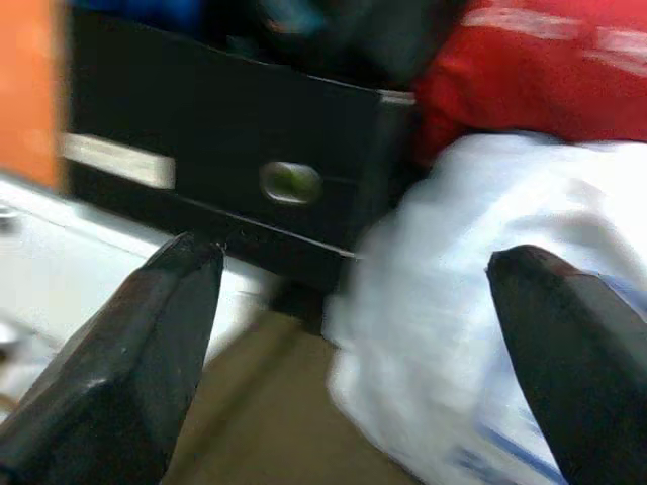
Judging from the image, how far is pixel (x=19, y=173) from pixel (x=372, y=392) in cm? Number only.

29.1

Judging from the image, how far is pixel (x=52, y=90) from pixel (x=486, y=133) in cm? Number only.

31.2

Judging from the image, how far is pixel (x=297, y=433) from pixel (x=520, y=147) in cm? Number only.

24.4

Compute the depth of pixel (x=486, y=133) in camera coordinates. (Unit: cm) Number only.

32.9

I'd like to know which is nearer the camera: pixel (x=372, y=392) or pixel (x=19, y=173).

pixel (x=372, y=392)

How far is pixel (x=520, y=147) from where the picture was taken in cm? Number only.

29.3

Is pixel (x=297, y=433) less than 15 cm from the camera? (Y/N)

N

